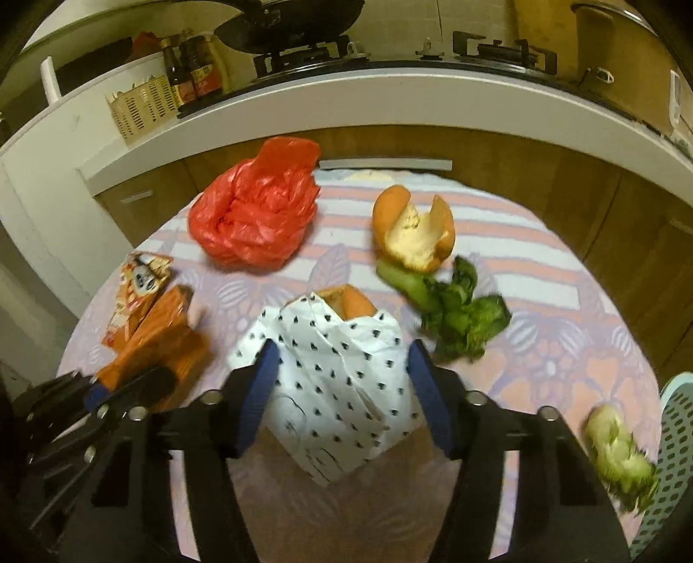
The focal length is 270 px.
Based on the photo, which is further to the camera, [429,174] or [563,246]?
[429,174]

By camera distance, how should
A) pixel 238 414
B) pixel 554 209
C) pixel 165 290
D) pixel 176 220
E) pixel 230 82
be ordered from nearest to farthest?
pixel 238 414
pixel 165 290
pixel 554 209
pixel 176 220
pixel 230 82

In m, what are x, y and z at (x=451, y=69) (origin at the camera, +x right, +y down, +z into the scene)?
(0.116, -0.233, 0.205)

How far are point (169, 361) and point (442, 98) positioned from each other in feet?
0.913

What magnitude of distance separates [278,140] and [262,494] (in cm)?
21.3

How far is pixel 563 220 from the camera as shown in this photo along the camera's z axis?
0.788 feet

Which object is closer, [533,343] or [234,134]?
[533,343]

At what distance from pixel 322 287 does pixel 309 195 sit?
0.222ft

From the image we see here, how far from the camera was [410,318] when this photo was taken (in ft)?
0.510

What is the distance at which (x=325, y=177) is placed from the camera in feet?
0.872

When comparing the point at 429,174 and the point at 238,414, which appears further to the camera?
the point at 429,174

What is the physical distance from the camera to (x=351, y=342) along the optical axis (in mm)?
107

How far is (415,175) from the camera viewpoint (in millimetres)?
248

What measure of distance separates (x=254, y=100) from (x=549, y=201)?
34.4 cm

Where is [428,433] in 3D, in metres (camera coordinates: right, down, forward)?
(0.041, 0.075, 0.112)

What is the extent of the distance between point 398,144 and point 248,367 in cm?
24.4

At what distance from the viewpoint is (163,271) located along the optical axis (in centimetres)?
19.5

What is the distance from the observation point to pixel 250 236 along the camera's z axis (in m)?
0.173

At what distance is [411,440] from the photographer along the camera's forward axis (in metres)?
0.112

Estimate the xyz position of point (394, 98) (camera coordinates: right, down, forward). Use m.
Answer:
(0.044, -0.163, 0.194)

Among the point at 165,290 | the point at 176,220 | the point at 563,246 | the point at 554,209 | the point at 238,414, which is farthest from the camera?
the point at 176,220

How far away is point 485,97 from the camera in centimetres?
16.6

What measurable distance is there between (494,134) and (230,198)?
24.6 centimetres
